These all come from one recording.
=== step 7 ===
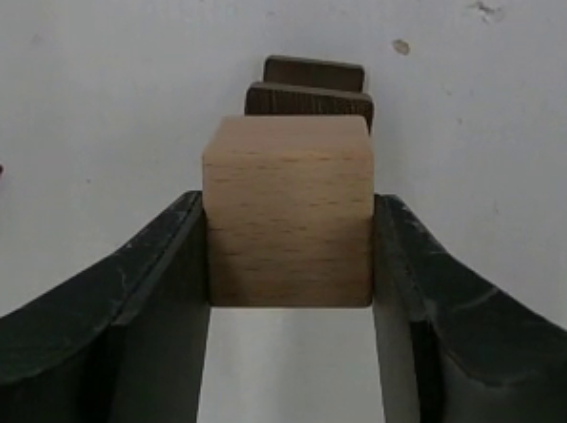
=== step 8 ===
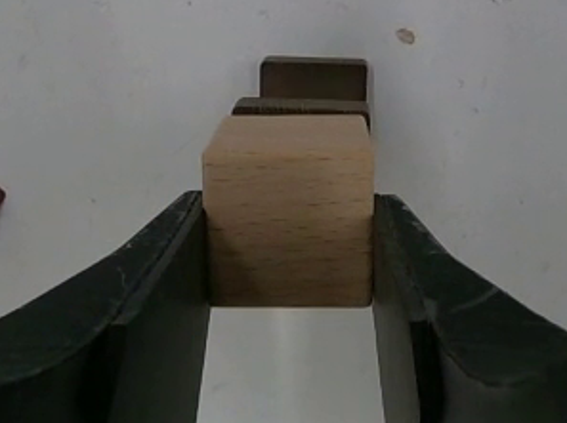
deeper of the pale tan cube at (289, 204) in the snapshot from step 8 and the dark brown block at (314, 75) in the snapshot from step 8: dark brown block
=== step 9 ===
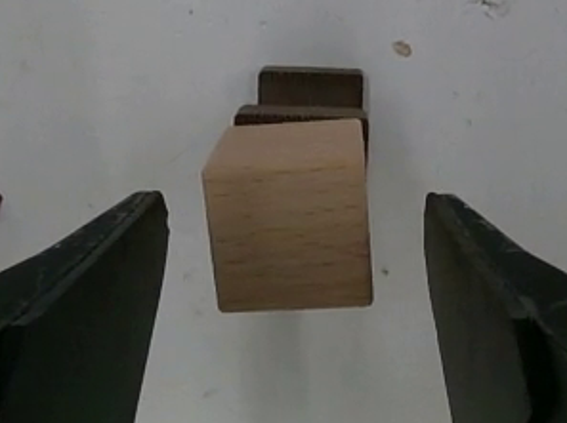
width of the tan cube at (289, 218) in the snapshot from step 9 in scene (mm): 29
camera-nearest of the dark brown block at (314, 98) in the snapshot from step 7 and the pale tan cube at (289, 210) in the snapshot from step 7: pale tan cube
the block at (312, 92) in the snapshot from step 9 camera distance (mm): 210
